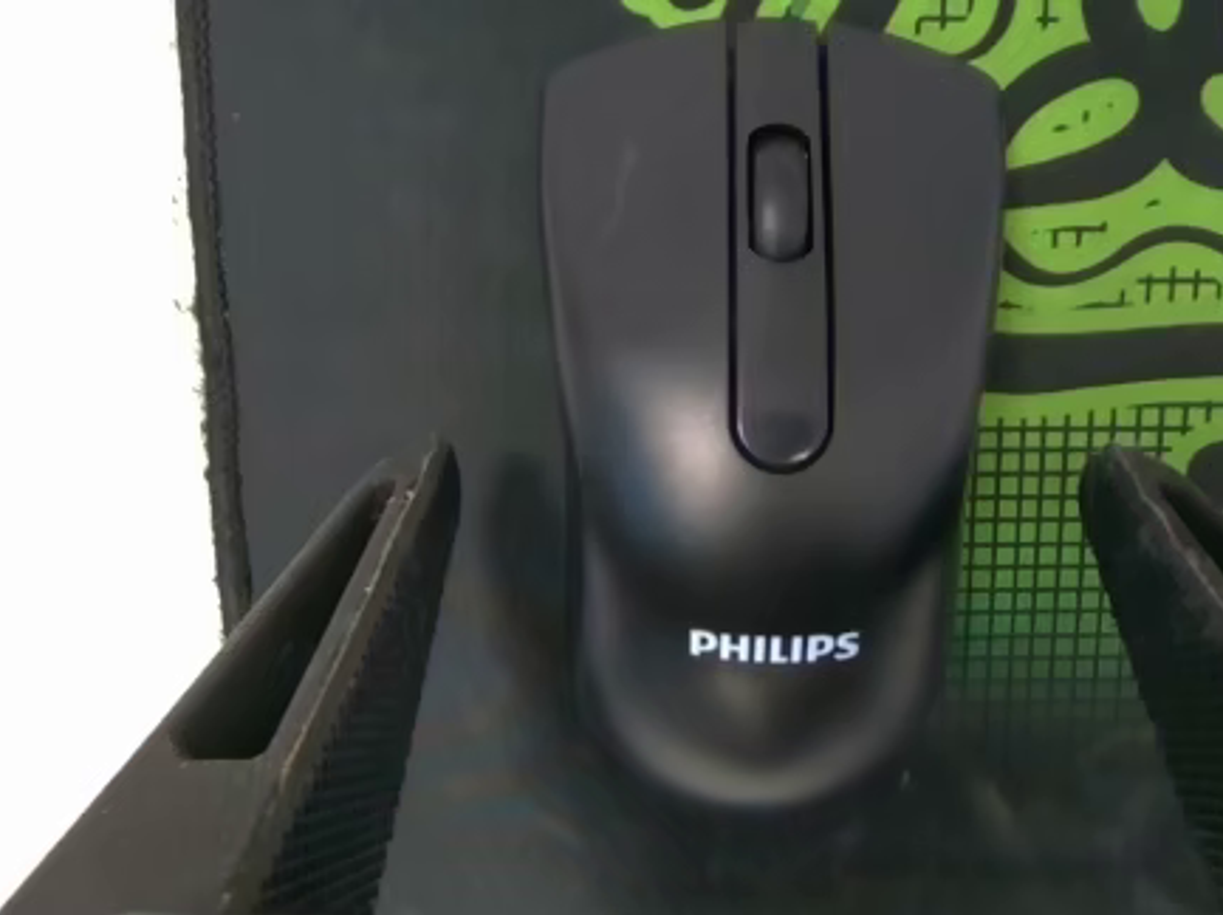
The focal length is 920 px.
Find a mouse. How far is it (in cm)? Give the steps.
Position in the image: (775, 151)
Endpoints: (563, 416), (975, 416)
Span in the image = 975 - 563 = 412 px
Actual span ≈ 5.1 cm
Depth = focal length · actual span / span in the image = 920 · 5.1 / 412 = 11.4 cm
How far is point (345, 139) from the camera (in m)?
0.132
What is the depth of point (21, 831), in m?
0.149
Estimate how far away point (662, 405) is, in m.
0.106
